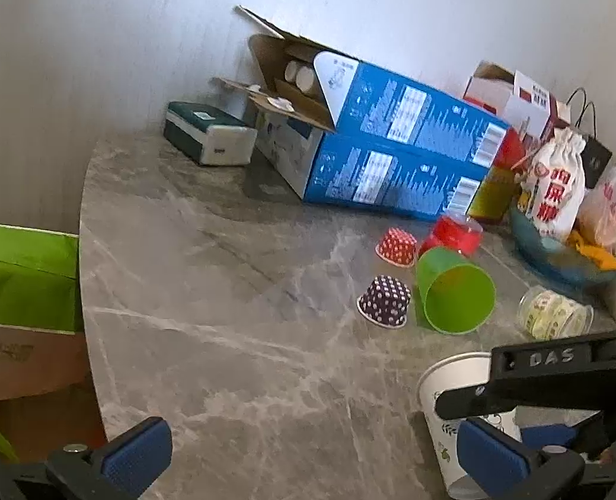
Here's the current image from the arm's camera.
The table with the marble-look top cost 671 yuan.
Give me the range from the camera to the spot at pixel 312,82. Answer in inches.
Answer: 23.5 inches
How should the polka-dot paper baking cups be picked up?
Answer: Gently, so they don't get crushed
The spot at pixel 26,108 nearer to the lens than the spot at pixel 156,237?
Answer: no
What's the camera's distance to the spot at pixel 278,444 (inches)?
Answer: 9.6 inches
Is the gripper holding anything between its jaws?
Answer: No, the jaws are open
Depth reading at the snack bowl @ 563,256 (inches)?
Answer: 24.3 inches
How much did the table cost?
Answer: 671 yuan
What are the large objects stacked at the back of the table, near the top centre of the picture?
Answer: Blue cardboard boxes
